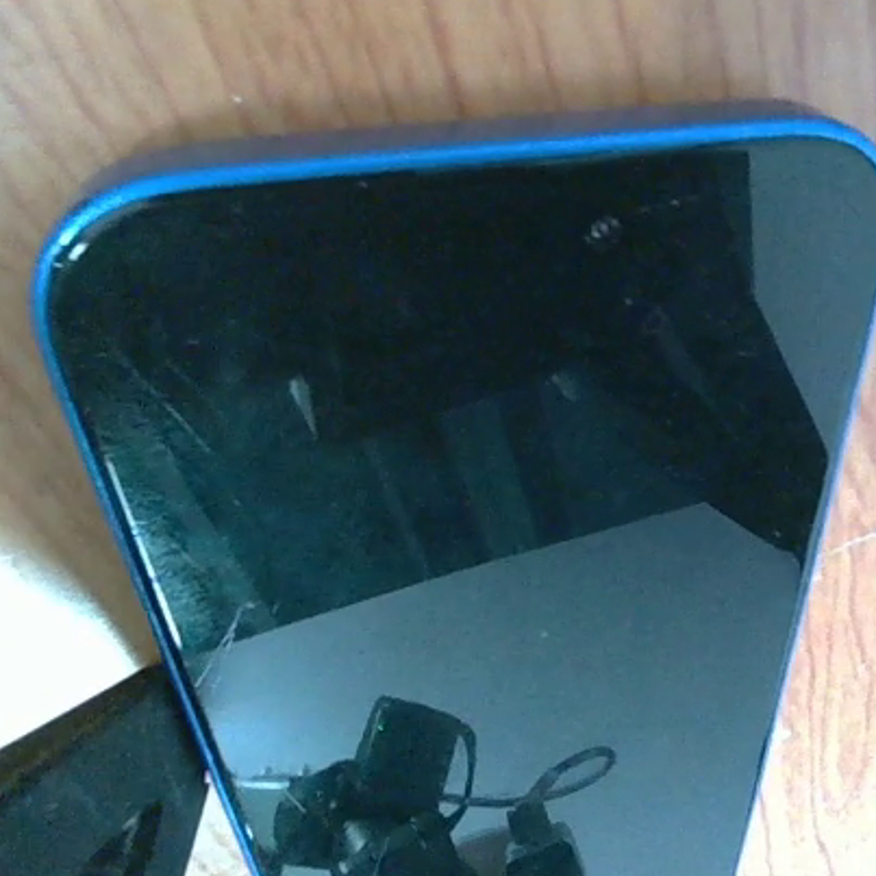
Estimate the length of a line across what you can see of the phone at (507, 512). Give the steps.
Physical span ≈ 7.6 cm
Opposite edges: (107, 512), (824, 512)
Apparent span = 824 − 107 = 717 px
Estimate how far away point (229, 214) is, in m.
0.063
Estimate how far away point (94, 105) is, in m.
0.062
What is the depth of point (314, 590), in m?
0.083
